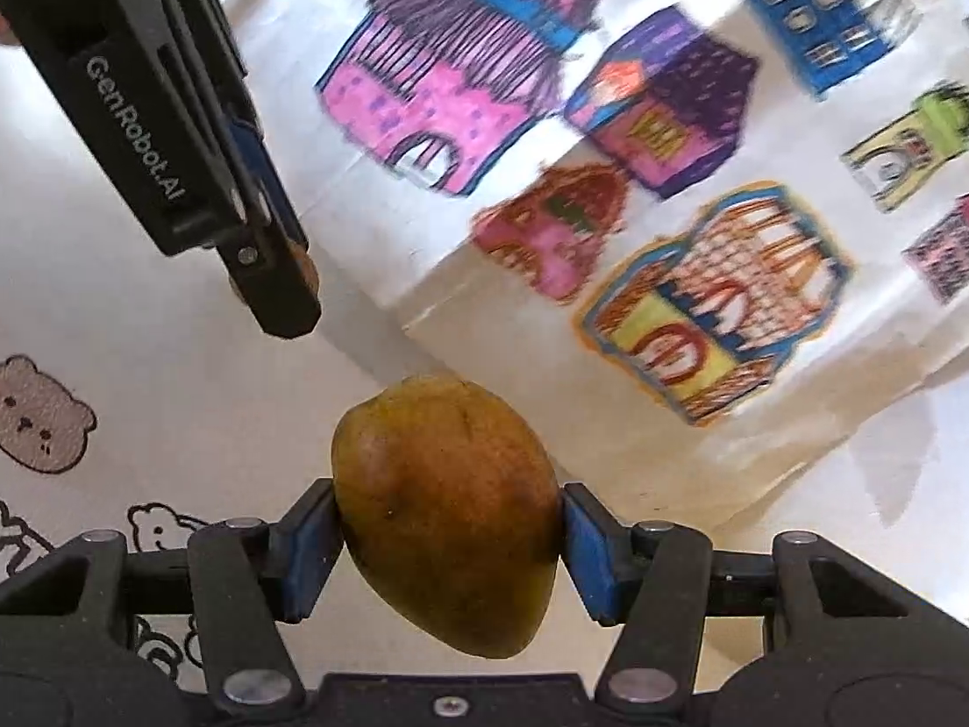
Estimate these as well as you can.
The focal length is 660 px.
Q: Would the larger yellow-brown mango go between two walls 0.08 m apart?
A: Yes.
